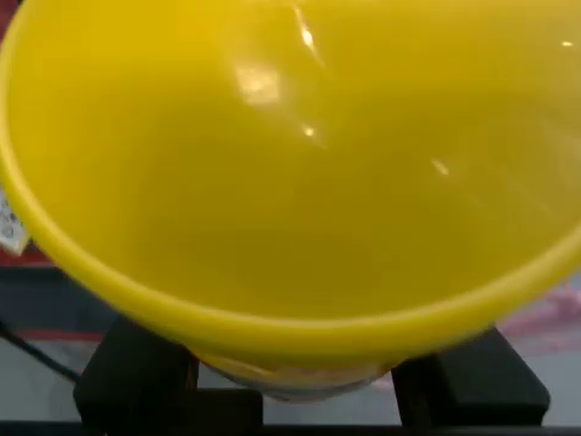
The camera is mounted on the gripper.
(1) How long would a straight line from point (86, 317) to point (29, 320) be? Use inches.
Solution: My estimate is 6.0 inches.
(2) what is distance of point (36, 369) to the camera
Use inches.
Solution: I'd say 38.0 inches.
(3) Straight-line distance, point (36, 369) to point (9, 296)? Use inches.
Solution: Approximately 8.1 inches.
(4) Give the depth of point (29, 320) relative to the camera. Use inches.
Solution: Point (29, 320) sits about 37.3 inches away.
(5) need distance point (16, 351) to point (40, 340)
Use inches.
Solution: The distance is about 3.2 inches.
